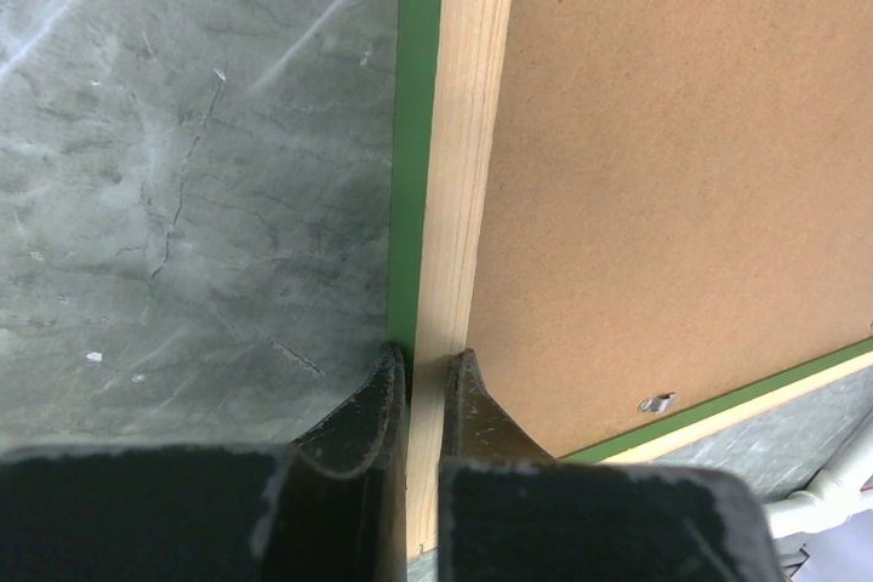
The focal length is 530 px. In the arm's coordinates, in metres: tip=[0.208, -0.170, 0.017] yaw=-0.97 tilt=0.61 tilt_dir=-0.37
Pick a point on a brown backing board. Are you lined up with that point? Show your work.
Brown backing board: at (729, 199)
Spot straight below the gripper: (421, 337)
Gap right in the image: about 0.119 m
Gap up in the image: about 0.025 m
Image right, in the arm's axes = (cos(yaw), sin(yaw)) = (cos(-0.97), sin(-0.97)) = (0.565, -0.825)
Image up, in the arm's axes = (-sin(yaw), cos(yaw)) = (0.825, 0.565)
Move = gap right * image right + gap up * image up = 0.119 * (0.565, -0.825) + 0.025 * (0.825, 0.565) = (0.088, -0.084) m
Goal = tip + move = (0.208, -0.170) + (0.088, -0.084) = (0.296, -0.254) m
Distance to move = sqrt(0.088^2 + (-0.084)^2) = 0.122 m
Lined up (within 0.02 m)? 0.122 >= 0.02, so no
